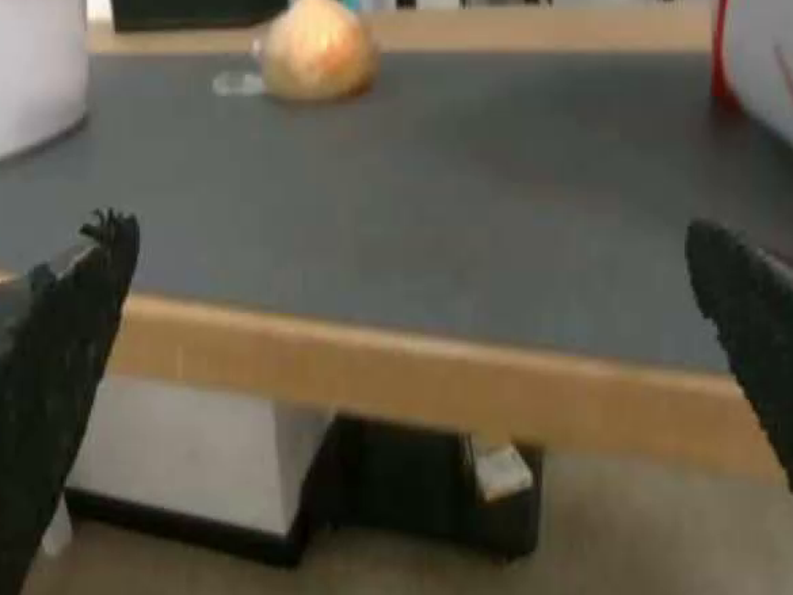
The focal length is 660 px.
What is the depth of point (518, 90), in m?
0.475
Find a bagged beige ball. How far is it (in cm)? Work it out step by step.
Location: (316, 52)
Opposite edges: (262, 44), (374, 44)
Size in the image = 374 - 262 = 112 px
True size: about 8.3 cm
Distance from the camera = focal length * true size / size in the image = 660 * 8.3 / 112 = 48.9 cm
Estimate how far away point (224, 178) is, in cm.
37.7
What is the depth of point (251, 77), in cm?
57.6
